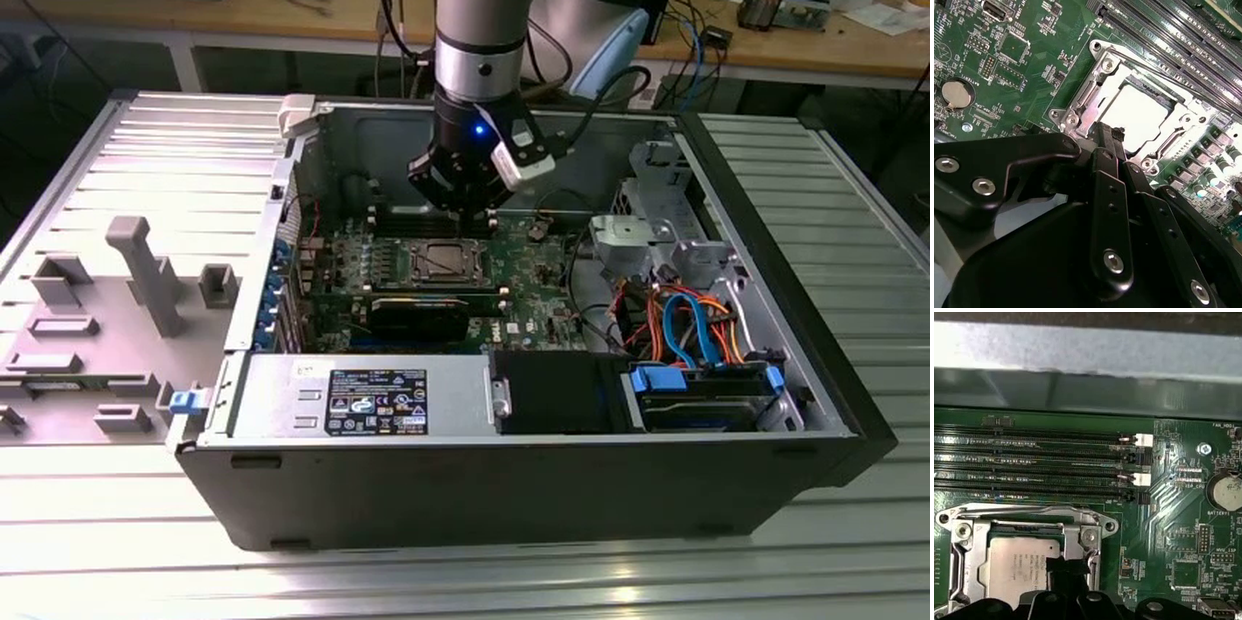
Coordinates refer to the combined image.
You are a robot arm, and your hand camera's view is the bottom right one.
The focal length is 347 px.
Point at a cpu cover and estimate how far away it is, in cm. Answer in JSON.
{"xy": [968, 561], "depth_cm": 19.0}
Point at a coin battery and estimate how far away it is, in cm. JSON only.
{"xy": [1228, 495], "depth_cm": 19.2}
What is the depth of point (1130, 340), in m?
0.049
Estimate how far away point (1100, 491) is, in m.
0.195
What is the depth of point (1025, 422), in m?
0.196
